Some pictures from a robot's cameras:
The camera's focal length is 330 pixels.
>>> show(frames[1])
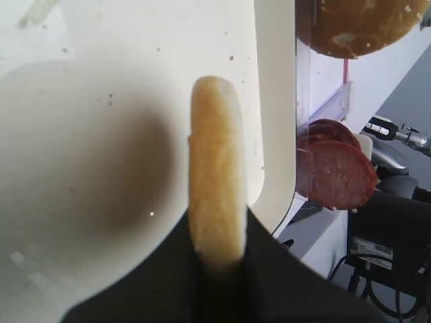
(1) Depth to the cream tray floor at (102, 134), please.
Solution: about 140 mm
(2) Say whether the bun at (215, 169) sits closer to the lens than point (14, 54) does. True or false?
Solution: true
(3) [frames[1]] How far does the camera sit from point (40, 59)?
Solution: about 115 mm
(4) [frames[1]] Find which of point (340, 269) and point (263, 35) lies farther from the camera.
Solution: point (340, 269)
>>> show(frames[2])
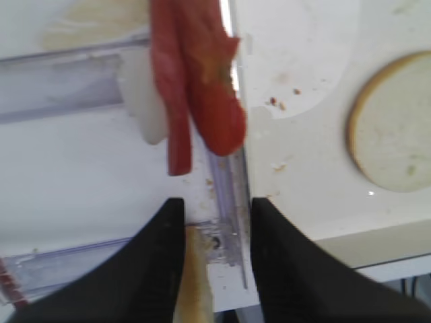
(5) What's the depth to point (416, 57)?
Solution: about 199 mm
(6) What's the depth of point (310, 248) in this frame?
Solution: about 82 mm
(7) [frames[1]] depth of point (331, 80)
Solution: about 348 mm
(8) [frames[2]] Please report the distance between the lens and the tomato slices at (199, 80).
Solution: about 148 mm
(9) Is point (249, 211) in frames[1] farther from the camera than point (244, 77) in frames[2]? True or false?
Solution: false
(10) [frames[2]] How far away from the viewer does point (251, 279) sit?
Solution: about 280 mm
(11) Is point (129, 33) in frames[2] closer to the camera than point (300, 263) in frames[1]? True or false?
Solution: false
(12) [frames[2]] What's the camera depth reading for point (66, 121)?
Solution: about 193 mm
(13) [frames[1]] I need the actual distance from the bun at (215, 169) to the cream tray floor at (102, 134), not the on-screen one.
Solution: about 79 mm
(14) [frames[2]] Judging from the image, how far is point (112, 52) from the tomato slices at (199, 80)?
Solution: about 61 mm
